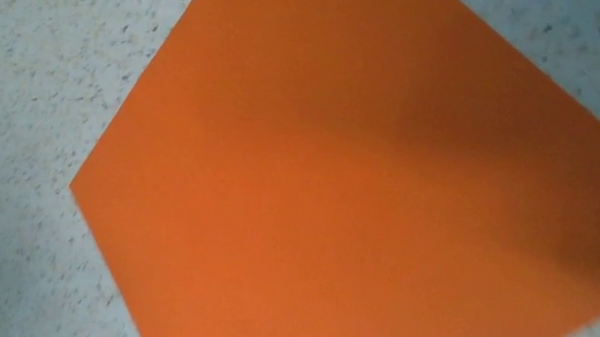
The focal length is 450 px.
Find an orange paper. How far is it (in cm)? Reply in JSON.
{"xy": [343, 200], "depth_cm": 15.9}
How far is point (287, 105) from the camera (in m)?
0.173
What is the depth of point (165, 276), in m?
0.213
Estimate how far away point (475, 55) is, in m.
0.133
